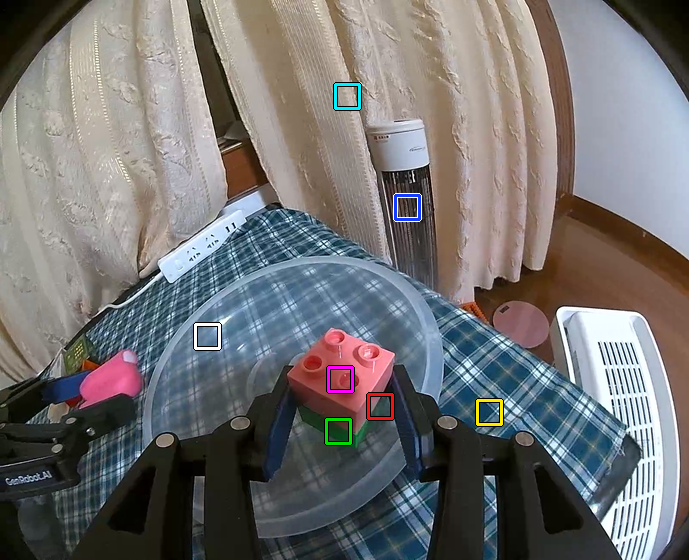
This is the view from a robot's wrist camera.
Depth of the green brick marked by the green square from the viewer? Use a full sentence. The green brick marked by the green square has a depth from the camera of 10.7 cm.
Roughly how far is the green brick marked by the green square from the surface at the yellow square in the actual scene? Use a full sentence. A string stretched from the green brick marked by the green square to the surface at the yellow square would measure 8.9 cm.
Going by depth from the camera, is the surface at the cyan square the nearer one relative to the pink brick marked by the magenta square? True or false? False
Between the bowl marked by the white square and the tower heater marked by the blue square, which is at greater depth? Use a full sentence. Of the bowl marked by the white square and the tower heater marked by the blue square, the more remote from the camera is the tower heater.
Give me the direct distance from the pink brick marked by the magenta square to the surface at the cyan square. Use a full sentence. Between the pink brick marked by the magenta square and the surface at the cyan square, the distance is 44.4 cm.
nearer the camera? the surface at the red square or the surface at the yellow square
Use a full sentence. When the surface at the red square and the surface at the yellow square are compared by distance to the camera, the closer is the surface at the yellow square.
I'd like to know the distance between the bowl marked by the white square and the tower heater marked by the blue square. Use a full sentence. The distance of the bowl marked by the white square from the tower heater marked by the blue square is about 47.7 cm.
